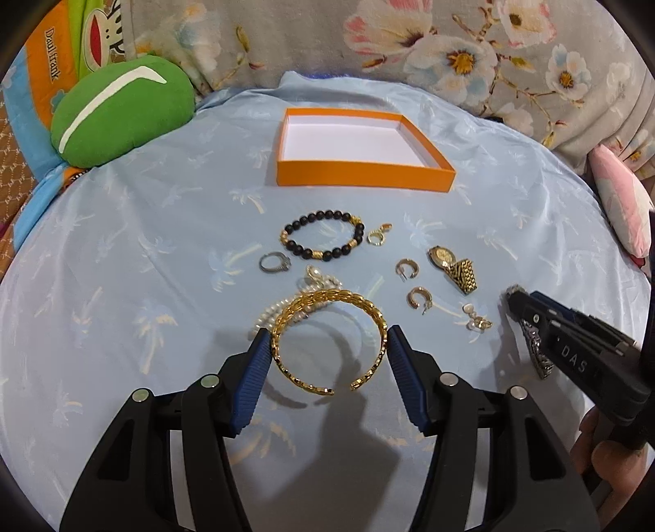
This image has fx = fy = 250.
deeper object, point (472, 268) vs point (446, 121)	Point (446, 121).
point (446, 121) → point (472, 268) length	36cm.
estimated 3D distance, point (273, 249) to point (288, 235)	2cm.
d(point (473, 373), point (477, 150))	39cm.
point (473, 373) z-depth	14cm.
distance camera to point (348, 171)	25cm.
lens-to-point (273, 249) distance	20cm.
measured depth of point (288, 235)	21cm.
